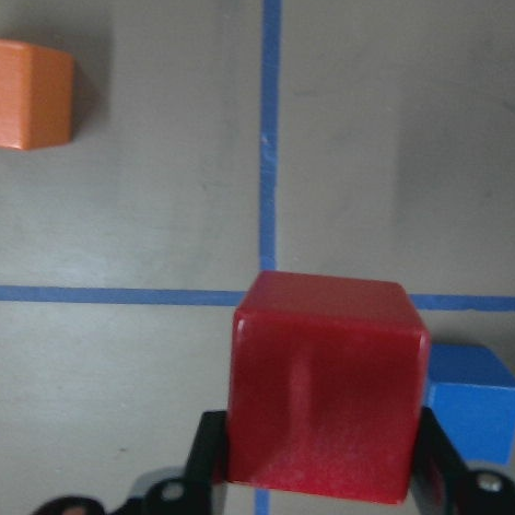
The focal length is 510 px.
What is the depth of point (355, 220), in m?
0.296
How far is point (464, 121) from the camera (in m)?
0.280
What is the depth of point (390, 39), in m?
0.270
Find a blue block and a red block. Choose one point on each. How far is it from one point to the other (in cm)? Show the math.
Blue block: at (475, 397), depth: about 26.8 cm
Red block: at (329, 357), depth: about 12.6 cm
Offset in the image plane: about 10.4 cm
Depth offset = 26.8 - 12.6 = 14.2 cm
Straight-line distance = sqrt(offset in the image plane^2 + depth offset^2) = sqrt(10.4^2 + 14.2^2) = 17.6 cm
